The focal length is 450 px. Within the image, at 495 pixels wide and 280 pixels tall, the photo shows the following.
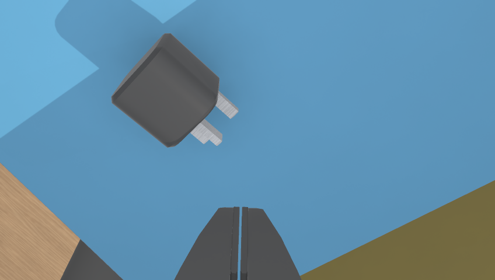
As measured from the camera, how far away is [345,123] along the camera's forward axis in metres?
0.267

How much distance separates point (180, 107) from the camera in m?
0.212

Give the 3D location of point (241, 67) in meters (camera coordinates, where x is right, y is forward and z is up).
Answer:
(-0.003, 0.250, 0.040)

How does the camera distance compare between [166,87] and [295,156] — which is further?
[295,156]

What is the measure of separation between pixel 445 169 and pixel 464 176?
0.014m

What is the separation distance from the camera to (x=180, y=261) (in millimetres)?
312

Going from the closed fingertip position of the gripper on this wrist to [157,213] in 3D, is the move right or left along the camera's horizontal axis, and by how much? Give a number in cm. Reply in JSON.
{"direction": "left", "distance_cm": 5.7}

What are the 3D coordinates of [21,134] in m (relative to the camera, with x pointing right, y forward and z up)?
(-0.134, 0.267, 0.003)

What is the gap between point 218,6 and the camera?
23.5 cm

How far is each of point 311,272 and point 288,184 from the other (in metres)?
0.349

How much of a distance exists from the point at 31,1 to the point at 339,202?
0.214 metres

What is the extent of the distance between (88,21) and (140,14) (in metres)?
0.028

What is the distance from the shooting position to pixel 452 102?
26.2cm

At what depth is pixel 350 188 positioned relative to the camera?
28.7 centimetres

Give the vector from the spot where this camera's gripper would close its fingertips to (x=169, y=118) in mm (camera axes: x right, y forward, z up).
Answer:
(-35, 68, 35)

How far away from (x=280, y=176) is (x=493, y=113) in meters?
0.132

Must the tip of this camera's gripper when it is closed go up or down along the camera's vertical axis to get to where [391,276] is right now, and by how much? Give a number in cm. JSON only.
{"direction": "down", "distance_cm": 13.3}

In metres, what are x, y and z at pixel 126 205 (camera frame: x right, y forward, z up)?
(-0.079, 0.291, -0.042)

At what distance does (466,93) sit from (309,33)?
0.099 m

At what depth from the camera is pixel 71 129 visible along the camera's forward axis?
0.872 feet

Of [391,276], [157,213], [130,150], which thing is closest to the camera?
[130,150]

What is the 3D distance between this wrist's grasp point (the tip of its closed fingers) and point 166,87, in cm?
8.6

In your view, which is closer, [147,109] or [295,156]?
[147,109]

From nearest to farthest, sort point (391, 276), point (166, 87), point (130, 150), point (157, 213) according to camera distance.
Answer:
point (166, 87), point (130, 150), point (157, 213), point (391, 276)

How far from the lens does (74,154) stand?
273mm

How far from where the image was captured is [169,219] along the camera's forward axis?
29.6cm
